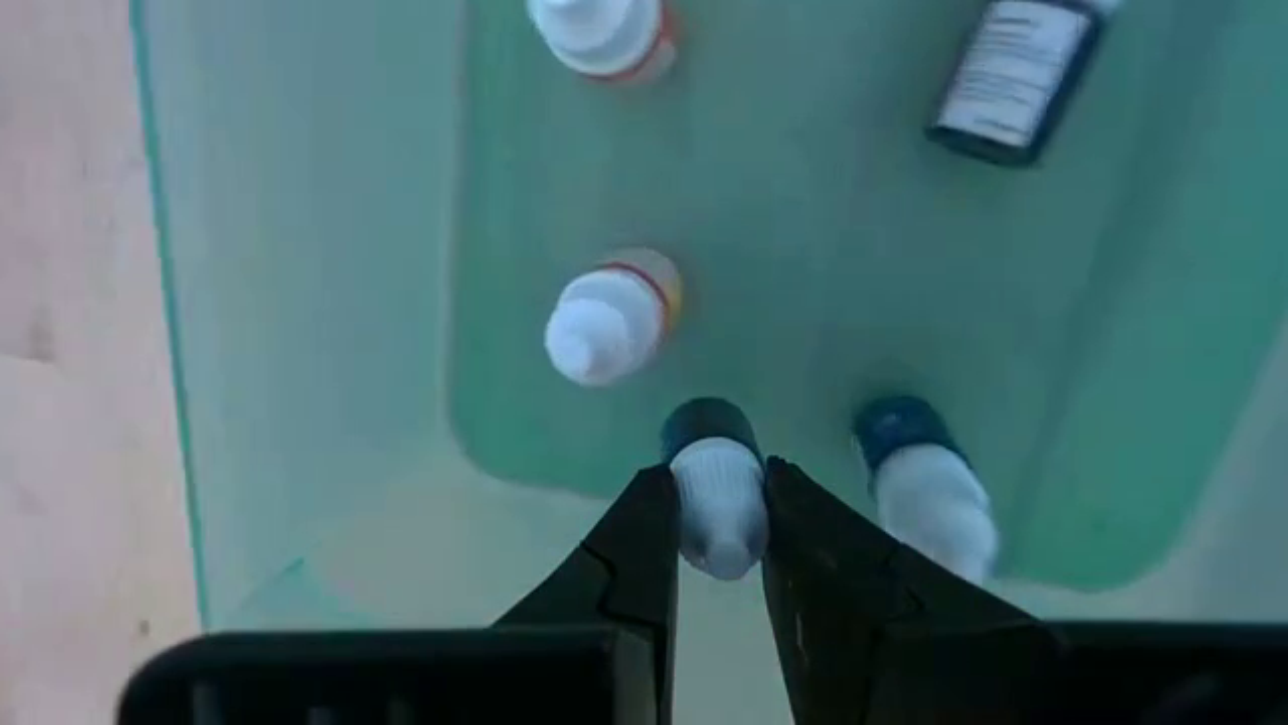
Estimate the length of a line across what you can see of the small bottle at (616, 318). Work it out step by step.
True size ≈ 1.8 cm
Edge pixels: (586, 274), (645, 361)
Apparent size = √((645 − 586)² + (361 − 274)²) = 105 px
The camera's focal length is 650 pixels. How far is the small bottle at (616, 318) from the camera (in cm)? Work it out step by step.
Depth = focal length × true size / apparent size = 650 × 1.8 / 105 = 11.1 cm
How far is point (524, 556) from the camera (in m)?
0.17
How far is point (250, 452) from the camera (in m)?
0.17
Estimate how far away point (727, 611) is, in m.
0.17
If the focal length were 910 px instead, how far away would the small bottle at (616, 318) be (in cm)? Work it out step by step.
Depth = focal length × true size / apparent size = 910 × 1.8 / 105 = 15.6 cm
